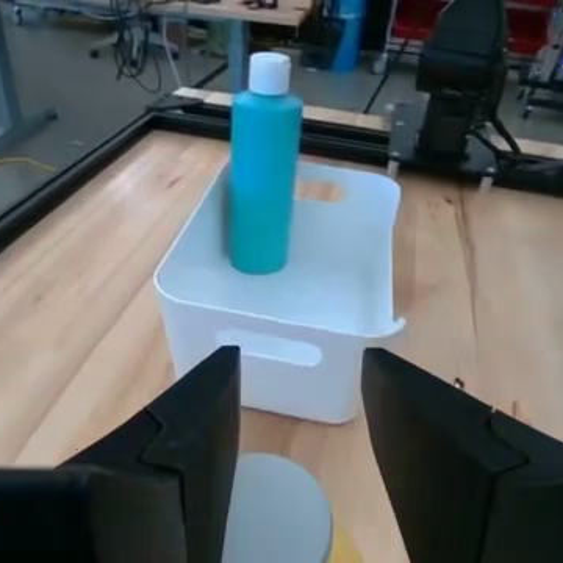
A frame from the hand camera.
(1) From the fingertips, how far forward (along the gripper axis) is the white cap at (269, 63) (millimeters)?
Solution: 265
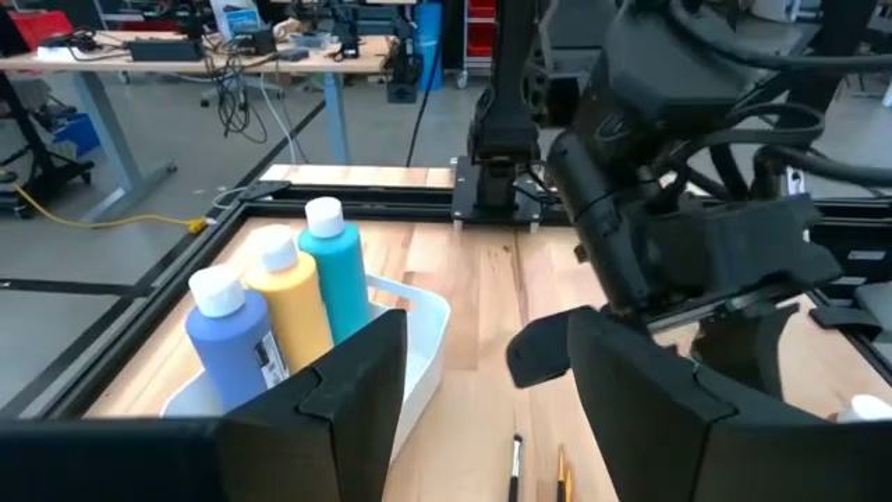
(2) From the fingertips, how far forward (along the gripper axis) is the white cap at (215, 285) (millimeters)?
Solution: 150
